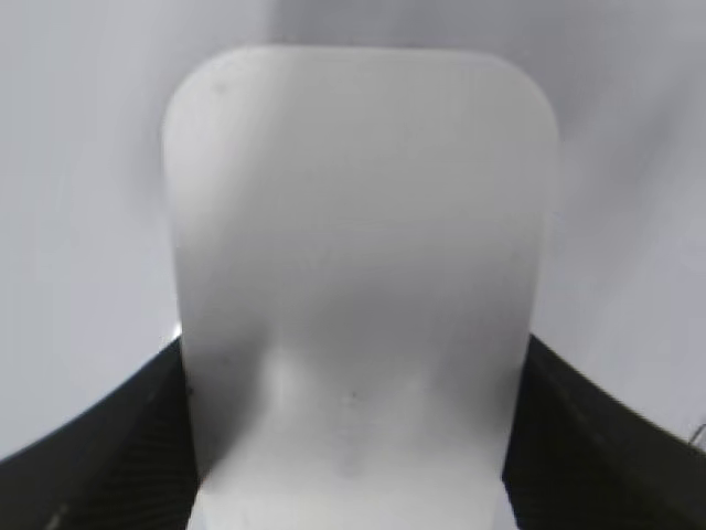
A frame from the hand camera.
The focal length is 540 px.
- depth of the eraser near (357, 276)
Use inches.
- 3.8 inches
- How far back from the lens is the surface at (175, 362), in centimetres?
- 9.8 centimetres
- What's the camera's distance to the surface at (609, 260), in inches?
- 7.7 inches
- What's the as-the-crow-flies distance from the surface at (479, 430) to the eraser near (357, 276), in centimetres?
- 3.9 centimetres
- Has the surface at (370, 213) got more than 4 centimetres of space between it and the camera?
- yes
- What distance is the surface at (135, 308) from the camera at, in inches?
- 7.6 inches
